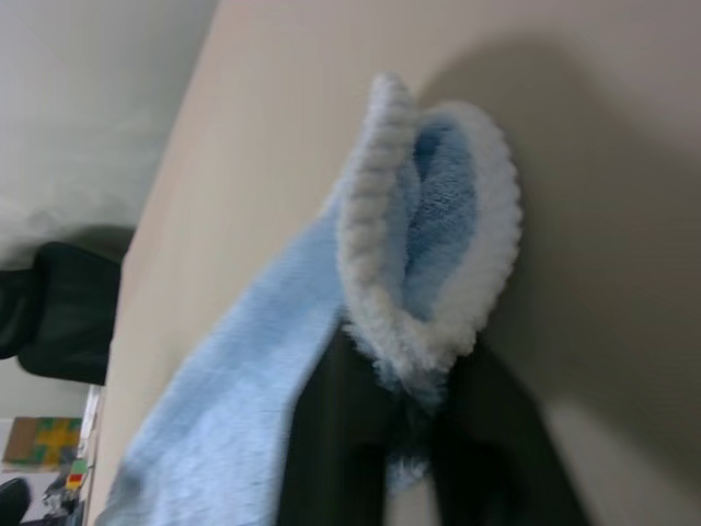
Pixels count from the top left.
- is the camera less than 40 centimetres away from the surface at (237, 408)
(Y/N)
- Y
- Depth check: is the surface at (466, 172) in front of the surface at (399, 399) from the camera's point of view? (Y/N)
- N
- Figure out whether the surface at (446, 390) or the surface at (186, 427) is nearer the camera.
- The surface at (446, 390)
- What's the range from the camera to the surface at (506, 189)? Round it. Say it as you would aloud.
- Nine centimetres
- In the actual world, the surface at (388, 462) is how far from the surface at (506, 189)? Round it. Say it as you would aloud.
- Six centimetres
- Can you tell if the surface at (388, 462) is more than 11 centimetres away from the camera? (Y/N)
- N
